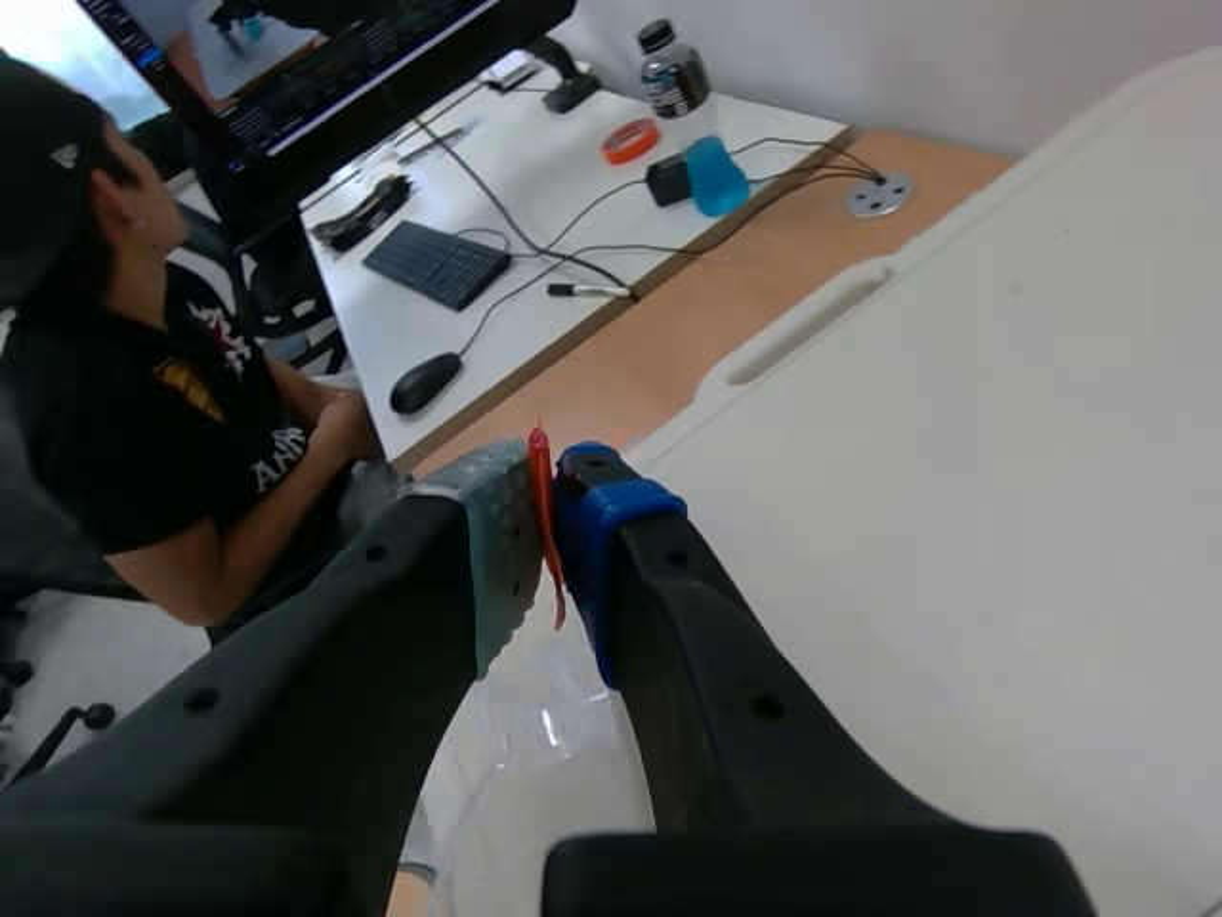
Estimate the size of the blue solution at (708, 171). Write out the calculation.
Real size: about 8.5 cm
Opposite edges: (691, 146), (732, 208)
Apparent size = sqrt((732 - 691)^2 + (208 - 146)^2) = 74 px
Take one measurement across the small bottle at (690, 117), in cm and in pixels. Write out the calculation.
Real size: about 5.8 cm
Opposite edges: (666, 128), (715, 107)
Apparent size = sqrt((715 - 666)^2 + (128 - 107)^2) = 53 px
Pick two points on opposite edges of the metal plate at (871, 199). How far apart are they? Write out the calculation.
Real size: about 7.0 cm
Opposite edges: (846, 206), (913, 184)
Apparent size = sqrt((913 - 846)^2 + (206 - 184)^2) = 71 px
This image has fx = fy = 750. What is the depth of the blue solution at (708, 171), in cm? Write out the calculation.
Depth = focal length * real size / apparent size = 750 * 8.5 / 74 = 86.1 cm
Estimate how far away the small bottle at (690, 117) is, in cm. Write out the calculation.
Depth = focal length * real size / apparent size = 750 * 5.8 / 53 = 82.1 cm
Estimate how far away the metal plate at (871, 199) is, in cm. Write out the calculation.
Depth = focal length * real size / apparent size = 750 * 7.0 / 71 = 73.9 cm
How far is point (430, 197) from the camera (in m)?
1.363
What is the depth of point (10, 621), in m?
2.659
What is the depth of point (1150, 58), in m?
0.557
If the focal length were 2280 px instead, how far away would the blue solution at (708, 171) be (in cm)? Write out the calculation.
Depth = focal length * real size / apparent size = 2280 * 8.5 / 74 = 261.9 cm
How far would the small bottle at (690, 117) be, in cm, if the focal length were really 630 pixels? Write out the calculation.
Depth = focal length * real size / apparent size = 630 * 5.8 / 53 = 68.9 cm
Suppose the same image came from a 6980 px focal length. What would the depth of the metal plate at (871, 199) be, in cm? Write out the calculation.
Depth = focal length * real size / apparent size = 6980 * 7.0 / 71 = 688.2 cm
